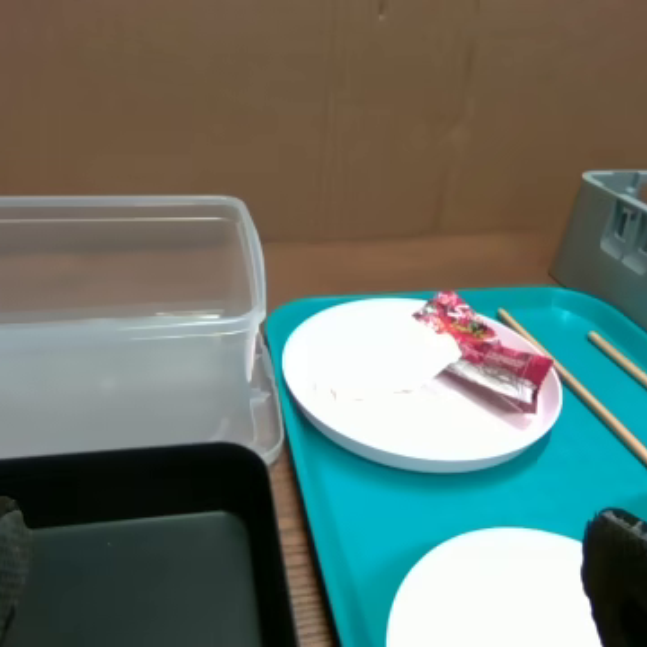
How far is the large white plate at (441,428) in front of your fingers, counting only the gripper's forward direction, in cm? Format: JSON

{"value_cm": 23}

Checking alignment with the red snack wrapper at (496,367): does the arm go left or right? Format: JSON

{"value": "right"}

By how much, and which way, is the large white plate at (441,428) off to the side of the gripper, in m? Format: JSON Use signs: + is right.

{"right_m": 0.08}

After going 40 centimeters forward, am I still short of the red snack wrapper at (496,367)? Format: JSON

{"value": false}

